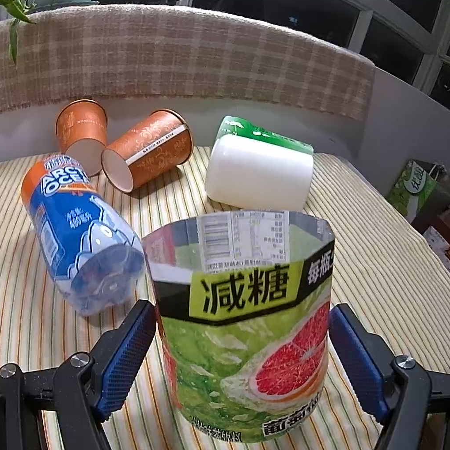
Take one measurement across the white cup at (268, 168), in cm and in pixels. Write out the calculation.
Real size ≈ 9.8 cm
Opposite edges: (210, 156), (311, 178)
Size in pixels = √((311 − 210)² + (178 − 156)²) = 103 px
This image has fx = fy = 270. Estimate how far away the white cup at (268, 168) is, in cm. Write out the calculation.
Distance = focal length × real size / size in pixels = 270 × 9.8 / 103 = 25.7 cm
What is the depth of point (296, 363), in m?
0.09
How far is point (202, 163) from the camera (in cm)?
34.8
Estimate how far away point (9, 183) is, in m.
0.24
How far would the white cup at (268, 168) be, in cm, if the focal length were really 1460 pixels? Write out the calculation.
Distance = focal length × real size / size in pixels = 1460 × 9.8 / 103 = 138.9 cm
